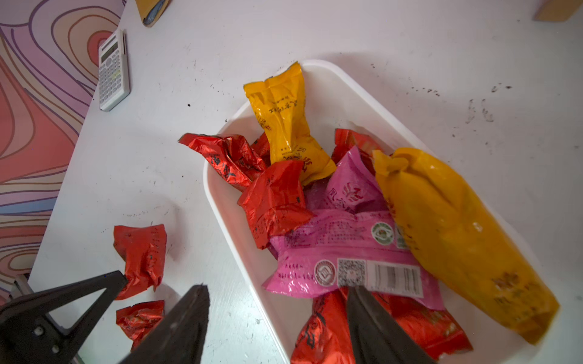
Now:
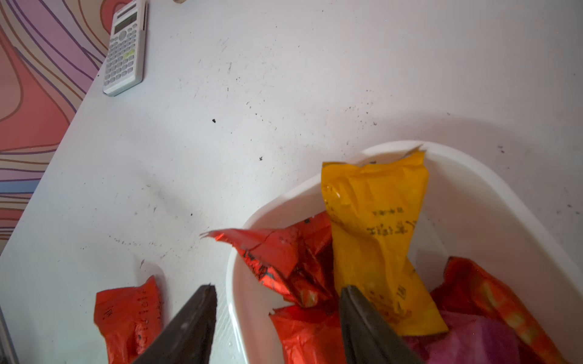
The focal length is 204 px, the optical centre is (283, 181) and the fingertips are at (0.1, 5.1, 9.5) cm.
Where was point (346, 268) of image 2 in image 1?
[273, 152]
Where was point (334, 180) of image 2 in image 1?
[252, 94]
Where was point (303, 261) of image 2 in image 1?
[251, 160]
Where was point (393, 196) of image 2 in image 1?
[284, 92]
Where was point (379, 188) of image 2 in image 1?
[276, 91]
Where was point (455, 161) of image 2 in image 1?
[320, 67]
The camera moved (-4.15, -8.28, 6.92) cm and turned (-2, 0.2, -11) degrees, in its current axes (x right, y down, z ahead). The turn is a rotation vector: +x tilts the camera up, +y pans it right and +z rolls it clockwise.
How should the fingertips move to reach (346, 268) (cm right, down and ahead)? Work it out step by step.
In image 1: (273, 152)
Lens distortion: small, but non-square pixels can throw off triangulation
Estimated depth ≈ 11.0 cm
Right of the camera ≈ 3.4 cm
Down from the camera ≈ 4.4 cm
From the fingertips = (right, down, depth) - fingertips = (3.4, 4.4, 11.0) - (0.1, 5.1, 9.5) = (3.3, -0.7, 1.5) cm
Would the fingertips close on that exact spot? no
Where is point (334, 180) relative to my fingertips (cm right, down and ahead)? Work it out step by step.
In image 1: (252, 94)
Lens distortion: small, but non-square pixels can throw off triangulation
Estimated depth ≈ 11.1 cm
Right of the camera = (x - centre x) · depth / focal length = (334 - 283) · 11.1 / 204 = 2.8 cm
Down from the camera = (y - centre y) · depth / focal length = (180 - 181) · 11.1 / 204 = -0.1 cm
From the fingertips = (right, down, depth) - fingertips = (2.8, -0.1, 11.1) - (0.1, 5.1, 9.5) = (2.7, -5.2, 1.6) cm
Would the fingertips close on that exact spot? no
